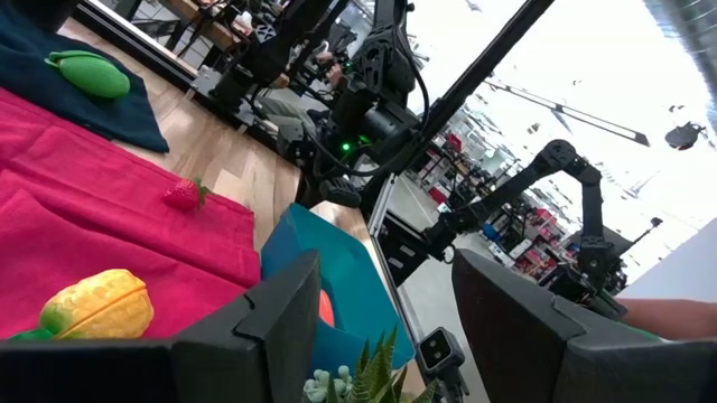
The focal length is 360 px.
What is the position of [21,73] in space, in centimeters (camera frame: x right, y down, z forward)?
(-32.7, -12.7, 34.8)

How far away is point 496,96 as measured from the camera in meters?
4.284

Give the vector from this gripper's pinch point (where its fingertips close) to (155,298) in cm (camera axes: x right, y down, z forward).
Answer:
(-16.8, 5.3, 16.7)

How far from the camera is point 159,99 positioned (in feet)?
1.865

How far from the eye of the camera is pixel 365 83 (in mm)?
476

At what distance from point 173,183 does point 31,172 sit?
5.34 inches

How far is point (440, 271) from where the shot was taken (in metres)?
4.155

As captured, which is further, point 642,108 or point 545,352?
point 642,108

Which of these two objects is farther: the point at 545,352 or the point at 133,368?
the point at 545,352

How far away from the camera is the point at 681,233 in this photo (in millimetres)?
3312

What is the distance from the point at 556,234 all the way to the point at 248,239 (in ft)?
14.108

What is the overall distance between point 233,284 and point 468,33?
4.023m

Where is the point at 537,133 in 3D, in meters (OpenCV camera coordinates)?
(2.015, -0.813, 4.125)

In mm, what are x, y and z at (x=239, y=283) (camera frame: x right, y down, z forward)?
(-120, 78, 357)

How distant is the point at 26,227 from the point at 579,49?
408.0 cm

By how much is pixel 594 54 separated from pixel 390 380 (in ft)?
13.019

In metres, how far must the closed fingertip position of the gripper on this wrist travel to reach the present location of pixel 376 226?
0.670

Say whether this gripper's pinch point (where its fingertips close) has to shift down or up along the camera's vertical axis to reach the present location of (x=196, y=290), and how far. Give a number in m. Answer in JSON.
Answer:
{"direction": "down", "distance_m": 0.054}

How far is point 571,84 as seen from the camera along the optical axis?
3686mm

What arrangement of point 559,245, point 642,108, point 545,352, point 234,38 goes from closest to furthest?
1. point 545,352
2. point 234,38
3. point 642,108
4. point 559,245

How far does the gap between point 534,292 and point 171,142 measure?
519 mm

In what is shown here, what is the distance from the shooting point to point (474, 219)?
0.925 m

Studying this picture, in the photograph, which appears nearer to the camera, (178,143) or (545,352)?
(545,352)

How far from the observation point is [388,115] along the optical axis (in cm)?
47.0

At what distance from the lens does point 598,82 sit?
11.253 feet

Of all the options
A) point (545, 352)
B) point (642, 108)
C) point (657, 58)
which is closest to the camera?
point (545, 352)

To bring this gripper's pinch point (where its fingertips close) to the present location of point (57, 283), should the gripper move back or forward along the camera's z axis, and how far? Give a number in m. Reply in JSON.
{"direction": "forward", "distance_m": 0.124}
